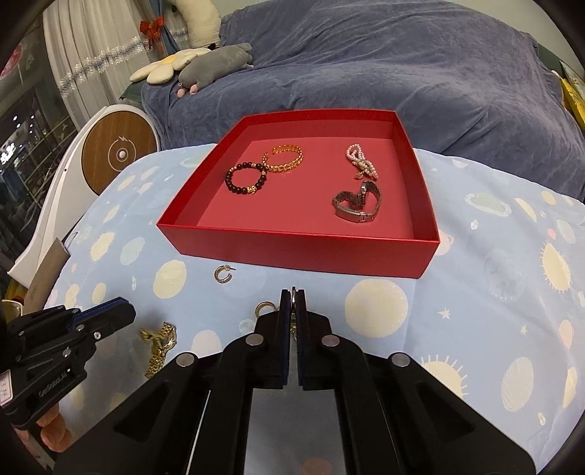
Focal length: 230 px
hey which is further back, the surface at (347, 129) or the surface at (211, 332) The surface at (347, 129) is further away.
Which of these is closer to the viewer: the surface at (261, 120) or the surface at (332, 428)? That's the surface at (332, 428).
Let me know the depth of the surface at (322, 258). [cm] 17cm or so.
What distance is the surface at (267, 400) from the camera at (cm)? I'd estimate 13cm.
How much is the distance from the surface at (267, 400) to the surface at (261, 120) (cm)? Around 36cm.
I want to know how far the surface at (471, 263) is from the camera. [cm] Close to 16cm.
